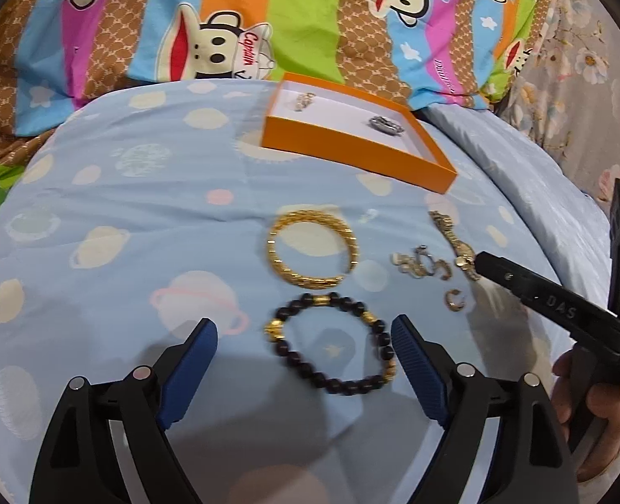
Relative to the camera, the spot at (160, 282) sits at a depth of 4.9 inches.
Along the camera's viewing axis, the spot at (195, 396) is 3.8 inches out.
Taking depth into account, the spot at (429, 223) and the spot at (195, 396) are 8.7 inches apart.
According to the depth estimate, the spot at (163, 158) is 7.2 inches from the camera.
